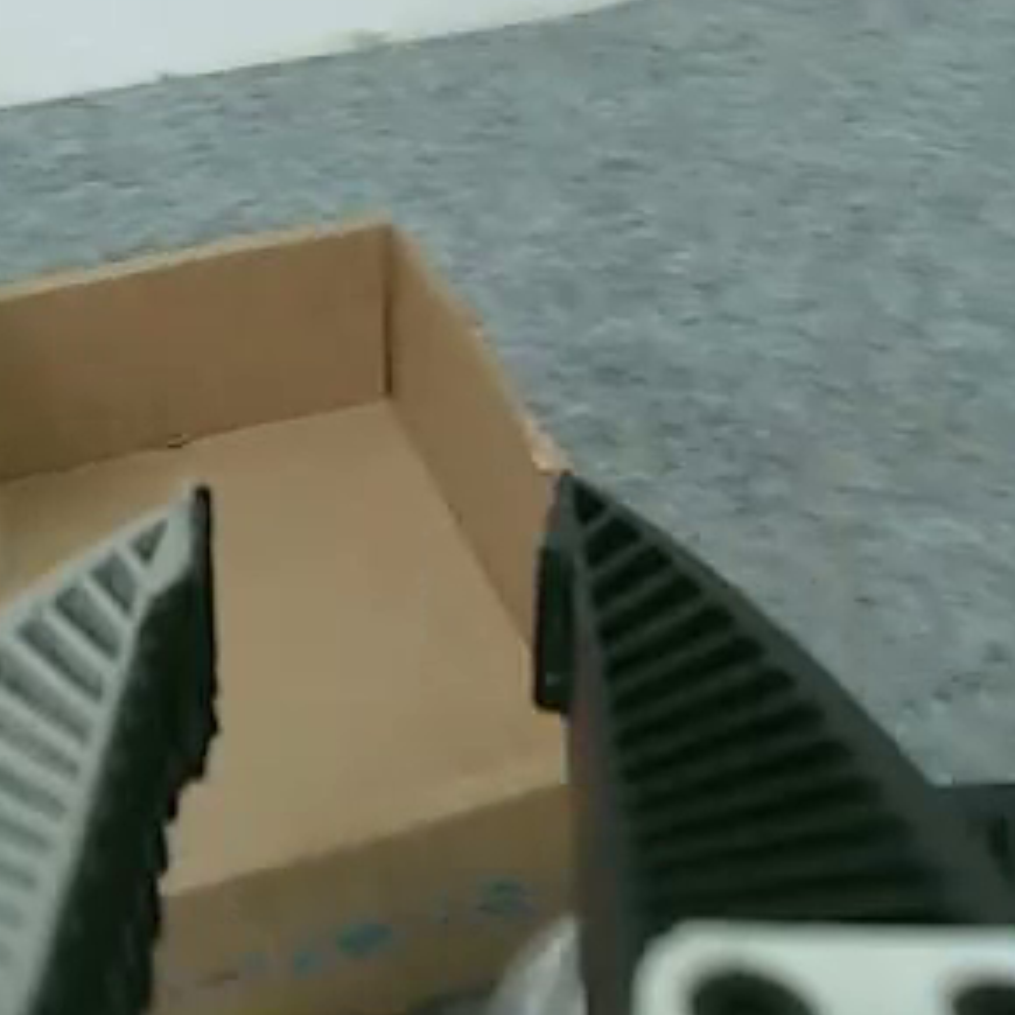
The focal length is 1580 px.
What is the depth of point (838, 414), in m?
0.411
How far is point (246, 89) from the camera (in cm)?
51.9
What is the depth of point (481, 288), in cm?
44.5
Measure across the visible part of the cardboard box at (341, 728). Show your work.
Real size ≈ 16.3 cm
Opposite edges: (217, 245), (412, 1001)
Size in pixels = √((412 − 217)² + (1001 − 245)²) = 781 px
